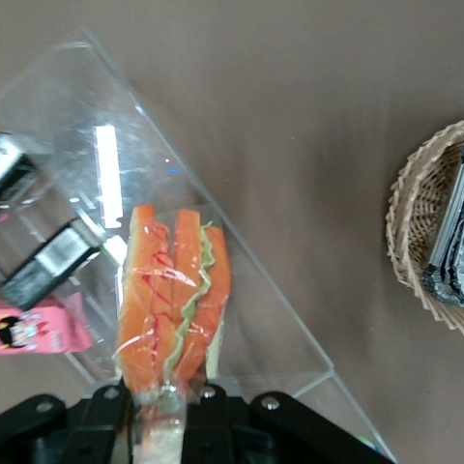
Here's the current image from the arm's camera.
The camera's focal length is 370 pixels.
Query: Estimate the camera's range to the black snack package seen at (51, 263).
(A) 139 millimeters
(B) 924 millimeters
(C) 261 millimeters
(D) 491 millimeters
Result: (C)
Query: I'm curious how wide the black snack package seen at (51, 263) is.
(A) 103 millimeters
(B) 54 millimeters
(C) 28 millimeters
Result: (C)
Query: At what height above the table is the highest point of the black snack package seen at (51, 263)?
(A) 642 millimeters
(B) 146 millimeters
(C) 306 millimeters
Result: (B)
